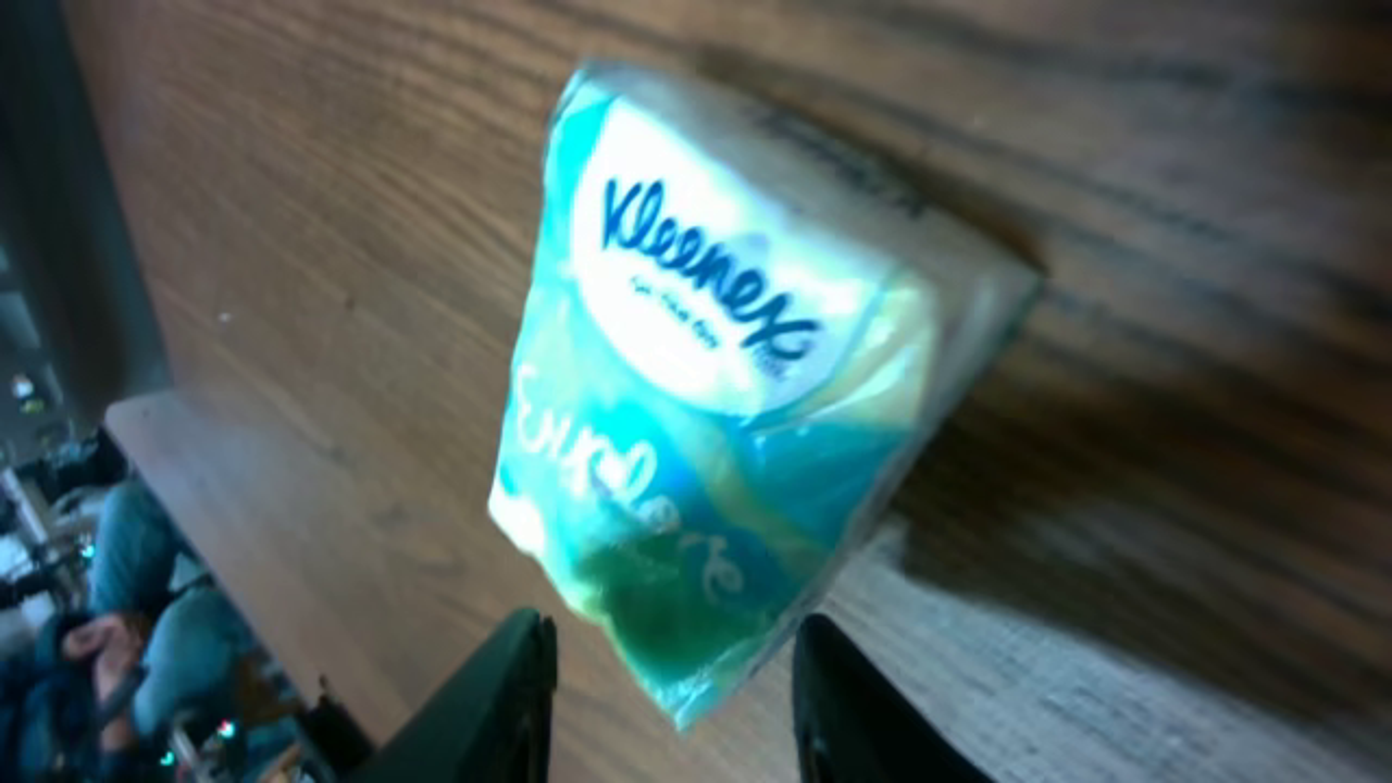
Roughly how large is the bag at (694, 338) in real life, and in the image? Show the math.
Physical size ≈ 6.5 cm
Edge pixels: (536, 558), (836, 141)
Apparent size = sqrt((836 - 536)^2 + (558 - 141)^2) = 514 px
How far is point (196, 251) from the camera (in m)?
0.275
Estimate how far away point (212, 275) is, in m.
0.270
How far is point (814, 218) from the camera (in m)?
0.067
